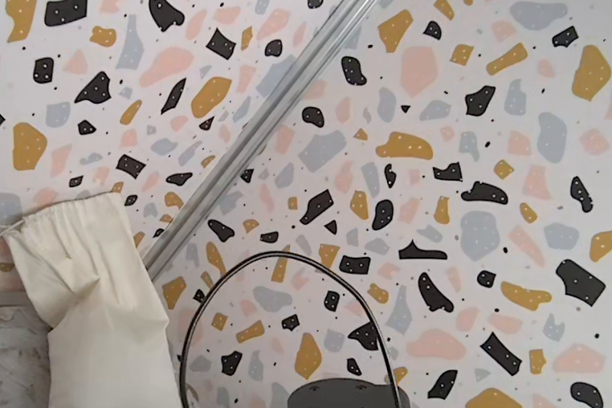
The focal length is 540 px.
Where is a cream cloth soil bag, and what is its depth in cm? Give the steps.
Pixel: (93, 298)
Endpoints: (49, 337), (166, 313)
Apparent size = sqrt((166 - 49)**2 + (337 - 313)**2) = 119 px
Real size ~ 13.9 cm
Depth = focal length * real size / apparent size = 540 * 13.9 / 119 = 63.1 cm
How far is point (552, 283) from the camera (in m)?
0.686
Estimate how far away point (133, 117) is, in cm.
64.3
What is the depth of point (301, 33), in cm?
75.4
